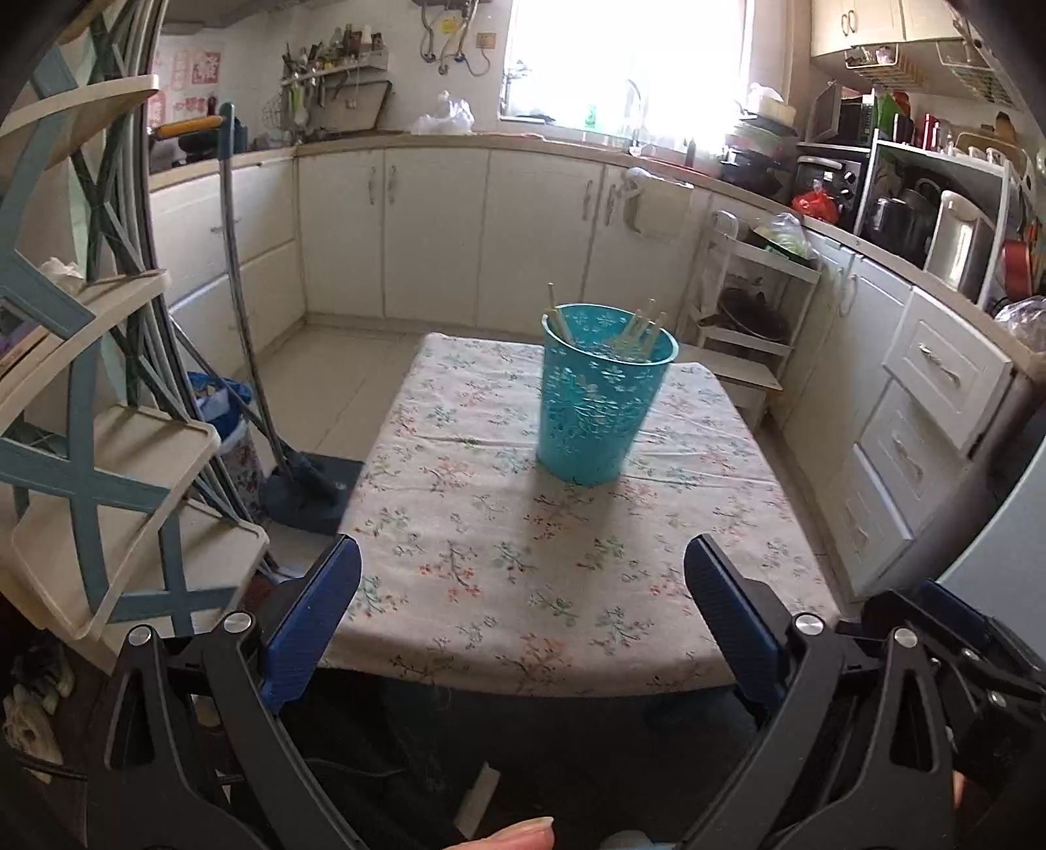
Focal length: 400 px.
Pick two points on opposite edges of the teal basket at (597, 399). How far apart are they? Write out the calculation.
True span ≈ 19.6 cm
Opposite edges: (546, 468), (624, 310)
Apparent span = √((624 − 546)² + (468 − 310)²) = 176 px
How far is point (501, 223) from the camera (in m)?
1.253
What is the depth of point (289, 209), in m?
1.194
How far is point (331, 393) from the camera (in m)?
1.224
